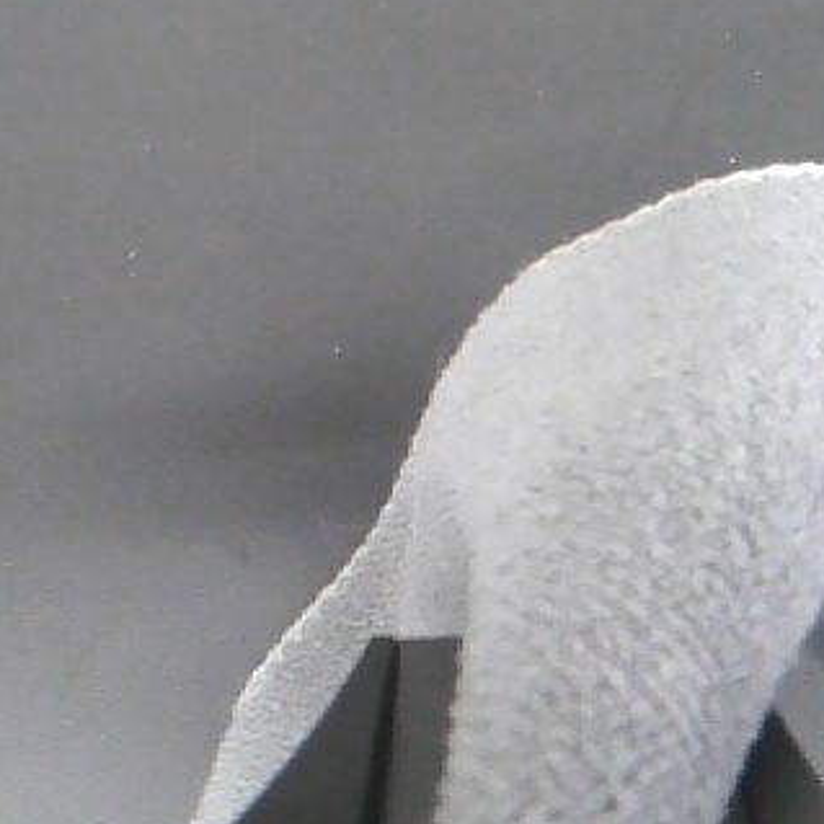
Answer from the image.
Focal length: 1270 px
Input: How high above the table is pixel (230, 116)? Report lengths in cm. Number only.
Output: 0.0
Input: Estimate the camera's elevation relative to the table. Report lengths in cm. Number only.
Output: 28.6
